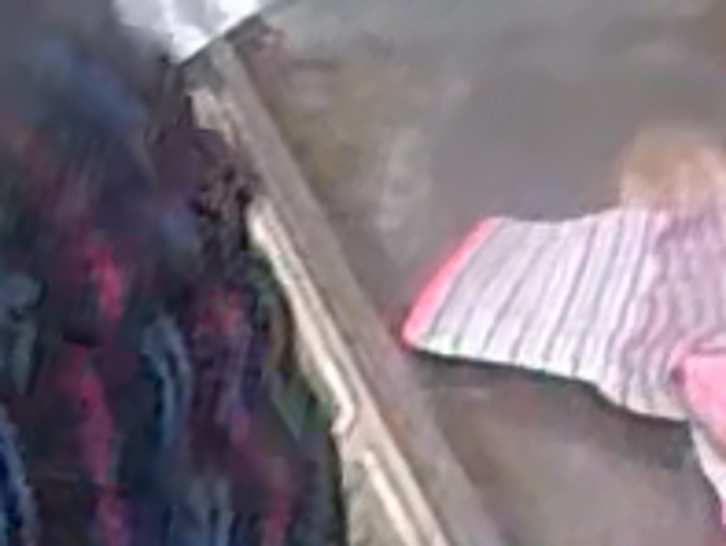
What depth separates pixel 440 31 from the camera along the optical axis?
840 mm

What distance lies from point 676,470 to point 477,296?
0.08m

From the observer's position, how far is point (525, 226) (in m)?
0.68

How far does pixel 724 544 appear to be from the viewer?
611 mm

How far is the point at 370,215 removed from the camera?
71.0 cm

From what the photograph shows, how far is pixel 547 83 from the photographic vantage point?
2.804 feet

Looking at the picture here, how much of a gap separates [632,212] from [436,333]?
80 mm

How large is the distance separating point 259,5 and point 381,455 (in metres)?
0.24

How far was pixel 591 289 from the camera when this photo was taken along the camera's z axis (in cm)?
66.2

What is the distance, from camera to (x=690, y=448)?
62.9 centimetres

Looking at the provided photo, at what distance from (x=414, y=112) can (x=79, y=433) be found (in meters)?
0.54

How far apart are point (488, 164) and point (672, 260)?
0.10 m

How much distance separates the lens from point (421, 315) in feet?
2.14

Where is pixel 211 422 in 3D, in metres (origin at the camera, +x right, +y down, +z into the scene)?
(-0.019, 0.019, 0.274)

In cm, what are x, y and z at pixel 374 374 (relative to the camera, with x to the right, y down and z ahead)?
(0.3, 3.1, 65.5)

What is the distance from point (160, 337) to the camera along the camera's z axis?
272 millimetres

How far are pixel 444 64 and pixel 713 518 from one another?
27.8 cm

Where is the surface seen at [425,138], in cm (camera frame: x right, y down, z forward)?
(2.3, -4.9, 77.9)
